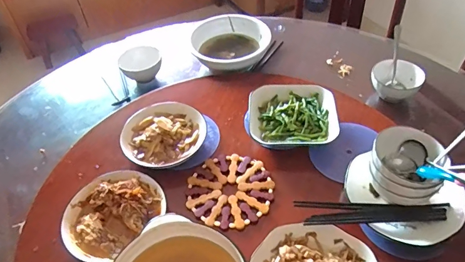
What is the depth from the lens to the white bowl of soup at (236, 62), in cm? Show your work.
Edges: (190, 40), (271, 40)
Real span parallel to the image plane ≈ 22.5 cm
Span in the image = 271 - 190 = 81 px
Focal length ≈ 380 px
Distance = focal length * real span / span in the image = 380 * 22.5 / 81 = 105.6 cm
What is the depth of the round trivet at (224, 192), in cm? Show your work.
Edges: (186, 191), (273, 191)
Real span parallel to the image plane ≈ 16.2 cm
Span in the image = 273 - 186 = 87 px
Distance = focal length * real span / span in the image = 380 * 16.2 / 87 = 70.8 cm
